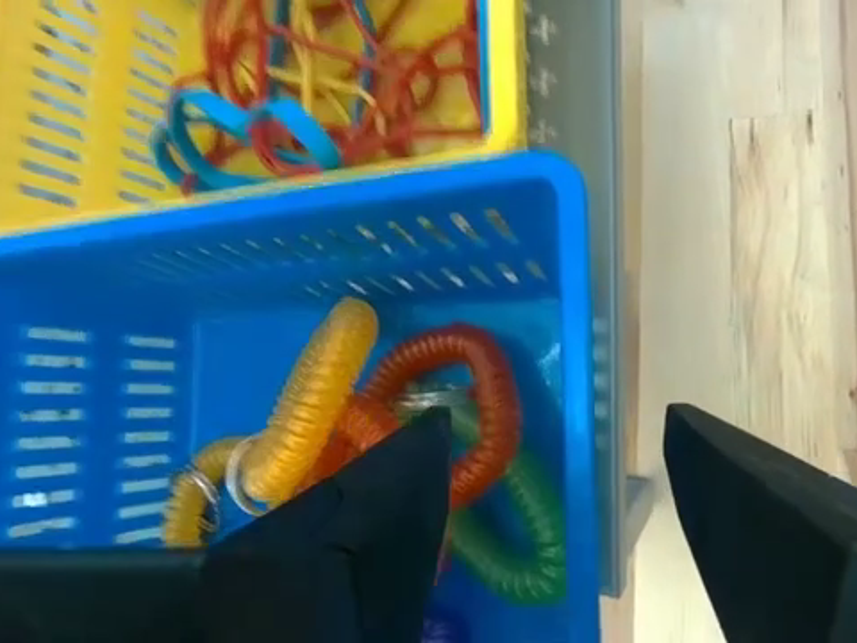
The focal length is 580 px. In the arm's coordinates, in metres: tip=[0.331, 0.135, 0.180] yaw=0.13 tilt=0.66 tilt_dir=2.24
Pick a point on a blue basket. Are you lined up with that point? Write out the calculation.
Blue basket: pixel (99, 358)
Spot straight below the gripper: (679, 437)
Gap right in the picture ≈ -0.132 m
Gap up in the picture ≈ 0.021 m
Picture right, in the arm's axes = (cos(yaw), sin(yaw)) = (cos(0.13), sin(0.13)) = (0.992, 0.130)
Picture up, in the arm's axes = (-sin(yaw), cos(yaw)) = (-0.130, 0.992)
Move = gap right × picture right + gap up × picture up = -0.132 × (0.992, 0.130) + 0.021 × (-0.130, 0.992) = (-0.134, 0.004) m
New position = tip + move = (0.331, 0.135) + (-0.134, 0.004) = (0.197, 0.139) m
Distance to move = √((-0.134)² + 0.004²) = 0.134 m
Lined up (within 0.02 m)? 0.134 ≥ 0.02, so no
